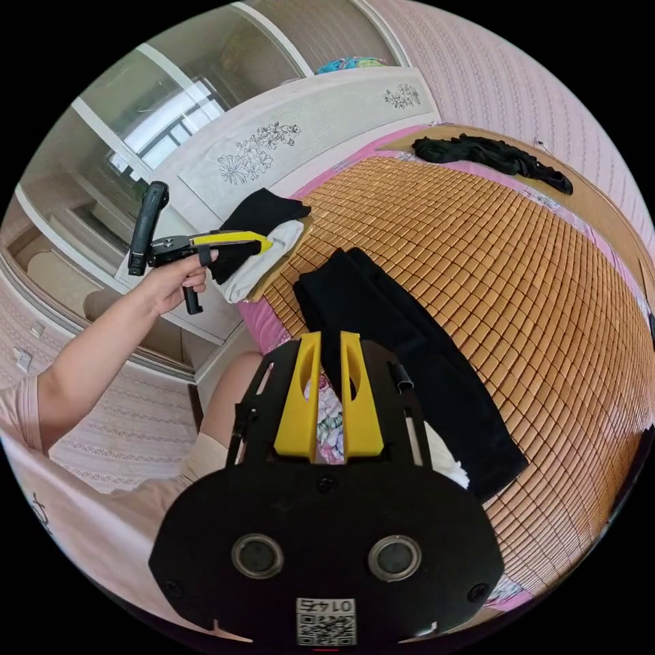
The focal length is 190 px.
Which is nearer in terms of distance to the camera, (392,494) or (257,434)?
(392,494)

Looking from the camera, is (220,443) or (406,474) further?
(220,443)

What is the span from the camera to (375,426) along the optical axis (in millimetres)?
65

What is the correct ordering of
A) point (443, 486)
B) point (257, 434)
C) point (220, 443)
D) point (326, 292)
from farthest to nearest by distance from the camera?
point (326, 292) > point (220, 443) > point (257, 434) > point (443, 486)

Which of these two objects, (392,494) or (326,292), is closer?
(392,494)

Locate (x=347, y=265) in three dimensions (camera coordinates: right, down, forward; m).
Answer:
(0.037, -0.125, 0.333)

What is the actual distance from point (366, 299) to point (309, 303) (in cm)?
10.4

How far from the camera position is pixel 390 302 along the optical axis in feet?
0.911

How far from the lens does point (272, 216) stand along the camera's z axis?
374 mm

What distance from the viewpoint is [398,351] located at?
9.68 inches

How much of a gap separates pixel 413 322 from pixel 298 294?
21.4 cm

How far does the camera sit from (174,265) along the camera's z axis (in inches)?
7.74

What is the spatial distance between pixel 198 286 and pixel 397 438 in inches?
12.27

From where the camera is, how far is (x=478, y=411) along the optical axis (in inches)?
6.92

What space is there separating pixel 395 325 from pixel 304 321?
6.16 inches

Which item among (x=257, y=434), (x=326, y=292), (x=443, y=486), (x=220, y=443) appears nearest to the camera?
(x=443, y=486)

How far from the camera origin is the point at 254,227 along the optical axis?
37.8 cm

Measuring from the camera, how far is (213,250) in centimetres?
22.6

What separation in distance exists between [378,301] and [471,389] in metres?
0.182

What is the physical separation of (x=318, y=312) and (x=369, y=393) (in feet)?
0.831

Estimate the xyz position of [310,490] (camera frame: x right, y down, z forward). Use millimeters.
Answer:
(-5, 43, 42)

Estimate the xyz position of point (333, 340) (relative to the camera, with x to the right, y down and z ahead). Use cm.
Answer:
(0.9, 0.9, 29.4)

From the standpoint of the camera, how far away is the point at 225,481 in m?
0.042
